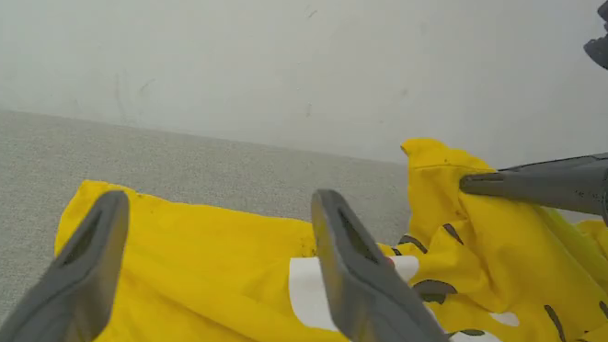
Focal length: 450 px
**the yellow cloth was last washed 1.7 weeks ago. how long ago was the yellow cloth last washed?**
it was last washed 1.7 weeks ago.

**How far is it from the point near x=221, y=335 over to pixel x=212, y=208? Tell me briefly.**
Best guess: 10.1 centimetres.

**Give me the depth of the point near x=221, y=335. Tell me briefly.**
Maybe 23.5 centimetres.

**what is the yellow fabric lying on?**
a grey textured surface

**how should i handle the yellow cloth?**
pinch a raised fold or an edge gently and lift it slowly so it doesn't slip or bunch up.

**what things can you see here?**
there's a yellow cloth with white and black markings, a grey surface, a pale wall, and dark gripper fingers, including another gripper on the right.

